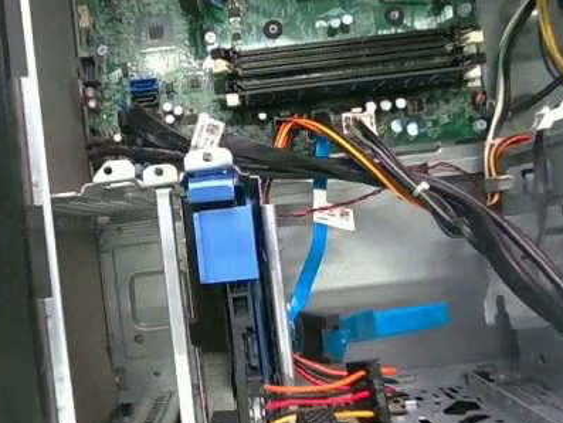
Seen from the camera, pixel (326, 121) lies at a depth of 30 centimeters.
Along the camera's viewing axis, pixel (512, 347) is 37 centimeters out.
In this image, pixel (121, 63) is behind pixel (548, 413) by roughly 5 centimeters.
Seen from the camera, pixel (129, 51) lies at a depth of 34 centimeters.
